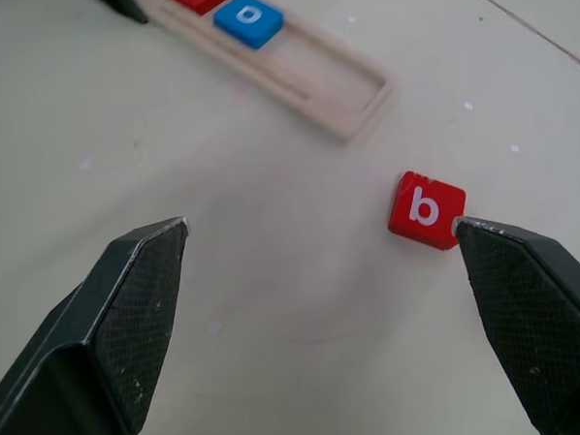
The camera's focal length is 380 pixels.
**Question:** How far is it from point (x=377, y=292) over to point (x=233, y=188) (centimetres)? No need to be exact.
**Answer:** 8 centimetres

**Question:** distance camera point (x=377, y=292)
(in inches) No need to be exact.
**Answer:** 6 inches

